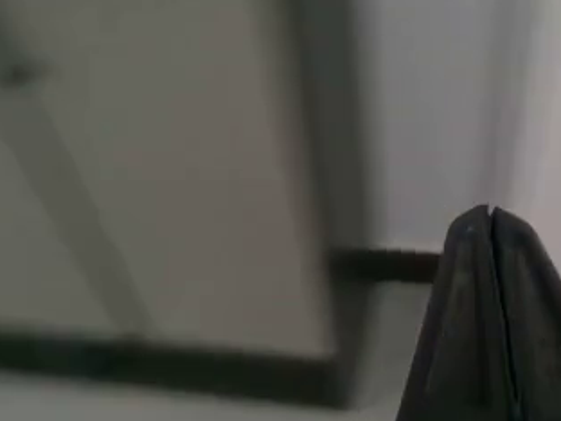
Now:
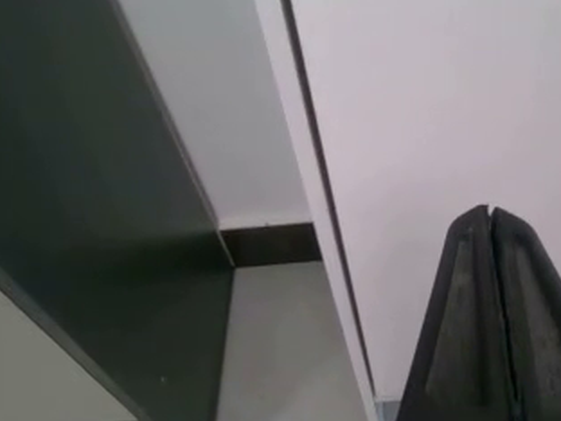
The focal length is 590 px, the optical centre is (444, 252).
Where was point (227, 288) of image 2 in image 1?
[366, 294]
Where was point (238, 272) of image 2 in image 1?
[381, 284]
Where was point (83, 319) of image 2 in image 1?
[326, 279]
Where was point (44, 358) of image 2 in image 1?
[298, 299]
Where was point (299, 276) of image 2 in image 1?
[427, 294]
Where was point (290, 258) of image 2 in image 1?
[422, 280]
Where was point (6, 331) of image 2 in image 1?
[289, 276]
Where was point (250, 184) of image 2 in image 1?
[411, 220]
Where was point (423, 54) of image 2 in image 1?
out of view
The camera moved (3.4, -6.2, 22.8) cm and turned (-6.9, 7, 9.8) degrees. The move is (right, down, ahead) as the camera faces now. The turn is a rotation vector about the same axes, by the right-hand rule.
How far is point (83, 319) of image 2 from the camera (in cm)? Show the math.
Match in image 1: (326, 279)
Lens distortion: small
With the camera's turn undone = (326, 279) rotated by (6.9, -7, -9.8) degrees = (250, 234)
Disparity in x = 250 - 83 = 167 px
Pixels from centre = 250 - 444 = -194 px
Depth = (focal length * move right - pixels from centre * move ahead) / disparity = (590 * 3.4 - (-194) * 22.8) / 167 = (2006 - (-4423.2)) / 167 = 6429.2 / 167 = 38.5 cm
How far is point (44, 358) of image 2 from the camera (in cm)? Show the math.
Match in image 1: (298, 299)
Lens distortion: too large to triangulate
Depth by eye ≈ 37.9 cm
